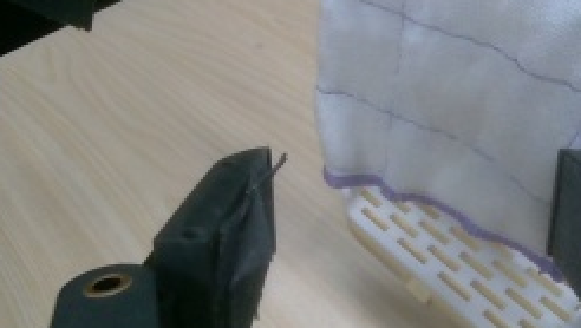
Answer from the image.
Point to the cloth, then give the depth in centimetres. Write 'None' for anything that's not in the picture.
(480,79), 16.5 cm

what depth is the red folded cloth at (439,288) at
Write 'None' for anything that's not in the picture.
None

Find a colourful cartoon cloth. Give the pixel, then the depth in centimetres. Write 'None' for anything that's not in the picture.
None

